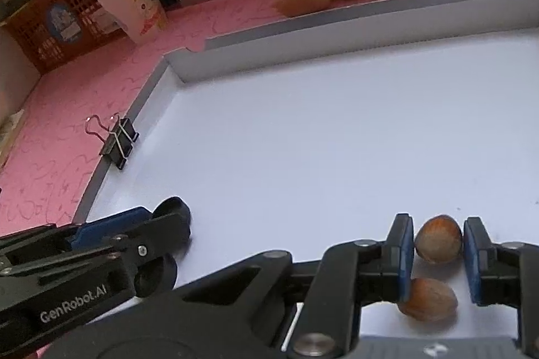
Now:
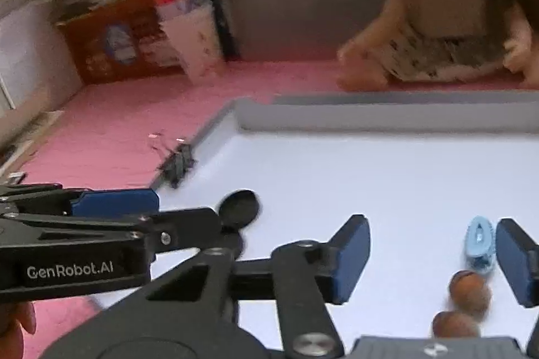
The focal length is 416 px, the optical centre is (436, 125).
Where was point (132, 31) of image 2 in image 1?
[72, 7]
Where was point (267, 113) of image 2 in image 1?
[203, 61]
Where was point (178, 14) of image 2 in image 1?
out of view
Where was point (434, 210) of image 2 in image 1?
[390, 144]
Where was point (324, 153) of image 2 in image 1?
[267, 94]
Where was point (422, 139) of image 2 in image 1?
[372, 57]
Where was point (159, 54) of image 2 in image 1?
[101, 22]
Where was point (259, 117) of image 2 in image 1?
[197, 66]
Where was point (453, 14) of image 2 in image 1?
out of view
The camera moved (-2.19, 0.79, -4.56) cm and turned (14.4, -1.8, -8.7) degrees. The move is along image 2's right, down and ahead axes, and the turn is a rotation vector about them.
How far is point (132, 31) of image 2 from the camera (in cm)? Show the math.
Same point in image 1: (72, 7)
Lens distortion: too large to triangulate
Depth by eye ≈ 53.1 cm
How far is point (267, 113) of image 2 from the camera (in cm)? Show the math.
Same point in image 1: (203, 61)
Lens distortion: too large to triangulate
Depth by eye ≈ 35.4 cm
